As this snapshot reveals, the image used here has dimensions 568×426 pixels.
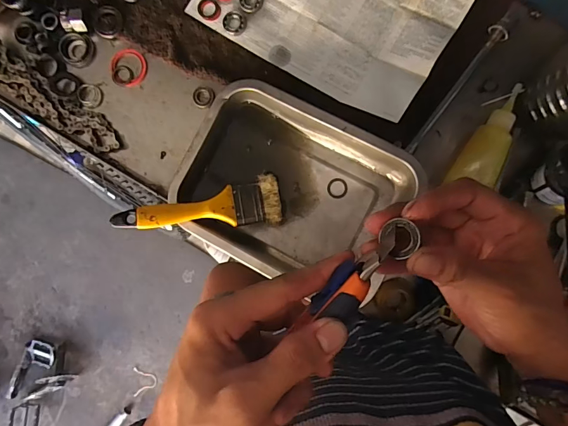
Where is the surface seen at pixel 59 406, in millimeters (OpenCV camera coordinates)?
(-824, 710, 1414)

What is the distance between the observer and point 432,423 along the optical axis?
28.1 cm

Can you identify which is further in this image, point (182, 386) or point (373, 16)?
point (373, 16)

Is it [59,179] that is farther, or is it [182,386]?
[59,179]

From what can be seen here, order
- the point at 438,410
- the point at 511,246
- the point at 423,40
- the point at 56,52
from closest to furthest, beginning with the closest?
the point at 511,246
the point at 438,410
the point at 423,40
the point at 56,52

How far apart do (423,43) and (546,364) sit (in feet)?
1.151

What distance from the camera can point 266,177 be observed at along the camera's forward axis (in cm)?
44.6

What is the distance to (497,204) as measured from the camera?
24.5 cm

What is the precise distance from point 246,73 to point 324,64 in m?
0.096

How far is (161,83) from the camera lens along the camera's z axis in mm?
479

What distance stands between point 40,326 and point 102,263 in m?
0.336

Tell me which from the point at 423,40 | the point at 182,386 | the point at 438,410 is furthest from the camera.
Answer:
the point at 423,40

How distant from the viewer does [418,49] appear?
17.24 inches

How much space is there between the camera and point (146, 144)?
48.2 centimetres

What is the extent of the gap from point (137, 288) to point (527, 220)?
1371 mm

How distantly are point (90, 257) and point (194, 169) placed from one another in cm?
114.6

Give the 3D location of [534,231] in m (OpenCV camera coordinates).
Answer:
(0.161, 0.012, 0.244)

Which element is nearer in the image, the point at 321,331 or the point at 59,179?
the point at 321,331

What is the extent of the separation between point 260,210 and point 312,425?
229 millimetres

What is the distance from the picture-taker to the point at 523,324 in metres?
0.238

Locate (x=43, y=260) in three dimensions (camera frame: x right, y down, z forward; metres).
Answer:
(-0.887, 0.174, 1.423)

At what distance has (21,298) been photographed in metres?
1.426

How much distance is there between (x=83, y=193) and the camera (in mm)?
1398
